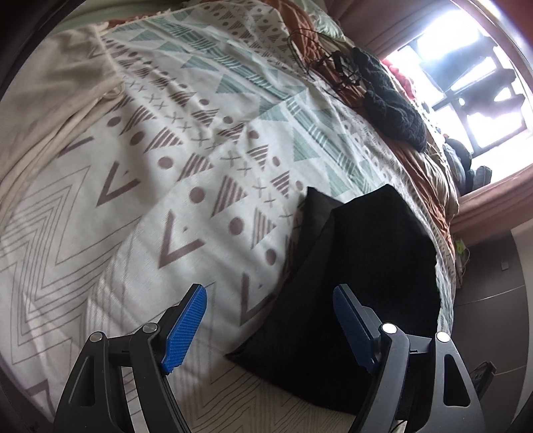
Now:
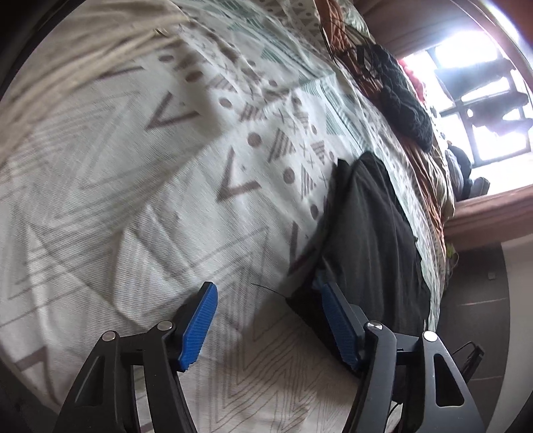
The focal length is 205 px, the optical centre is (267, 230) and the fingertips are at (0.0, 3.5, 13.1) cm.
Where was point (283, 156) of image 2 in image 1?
[229, 206]
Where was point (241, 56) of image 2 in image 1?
[192, 97]
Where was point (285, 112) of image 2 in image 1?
[236, 153]
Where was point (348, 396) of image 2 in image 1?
[330, 424]
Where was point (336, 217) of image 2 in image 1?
[307, 252]
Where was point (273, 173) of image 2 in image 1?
[217, 227]
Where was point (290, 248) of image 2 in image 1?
[241, 299]
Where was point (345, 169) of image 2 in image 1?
[314, 199]
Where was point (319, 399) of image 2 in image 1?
[297, 429]
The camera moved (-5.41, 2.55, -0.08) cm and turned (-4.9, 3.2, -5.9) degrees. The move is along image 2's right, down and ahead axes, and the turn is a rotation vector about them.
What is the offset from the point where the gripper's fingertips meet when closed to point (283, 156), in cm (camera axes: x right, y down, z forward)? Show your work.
Match in image 1: (229, 206)
Lens distortion: small
Corrected for the turn = (229, 206) rotated by (4.9, -3.2, 5.9) degrees = (220, 183)
Parallax in x = 220 - 283 = -63 px
Pixels from centre = 220 - 267 = -47 px
Depth = (focal length * move right - pixels from centre * move ahead) / parallax = (205 * (-5.41) - (-47) * (-0.08)) / (-63) = (-1109.05 - 3.76) / (-63) = -1112.81 / (-63) = 17.7 cm
Right of the camera ≈ 1.4 cm
Down from the camera ≈ -6.7 cm
From the fingertips = (right, down, depth) - fingertips = (1.4, -6.7, 17.7) - (0.0, 3.5, 13.1) = (1.4, -10.2, 4.6) cm
If I closed now, would that point be between the fingertips? no
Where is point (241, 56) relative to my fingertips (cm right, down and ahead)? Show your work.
Match in image 1: (192, 97)
Lens distortion: too large to triangulate
Depth ≈ 18.8 cm
Right of the camera ≈ -3.4 cm
Down from the camera ≈ -22.3 cm
From the fingertips = (right, down, depth) - fingertips = (-3.4, -22.3, 18.8) - (0.0, 3.5, 13.1) = (-3.4, -25.8, 5.7) cm
If I closed now, would that point be between the fingertips? no
